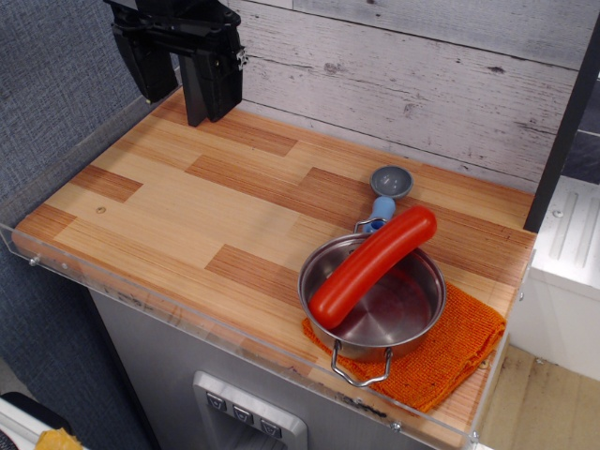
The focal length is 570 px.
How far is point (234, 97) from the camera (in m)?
0.362
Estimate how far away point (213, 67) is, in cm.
32.3
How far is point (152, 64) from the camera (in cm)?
37.0
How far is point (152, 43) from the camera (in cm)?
35.2
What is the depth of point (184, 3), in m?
0.322
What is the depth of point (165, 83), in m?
0.385
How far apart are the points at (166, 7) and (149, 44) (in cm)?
4.5
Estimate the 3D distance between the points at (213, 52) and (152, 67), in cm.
7.2
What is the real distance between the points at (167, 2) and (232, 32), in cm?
3.9
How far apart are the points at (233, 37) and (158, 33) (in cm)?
6.0
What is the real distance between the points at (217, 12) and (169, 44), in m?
0.043
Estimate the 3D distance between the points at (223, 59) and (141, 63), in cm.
6.8
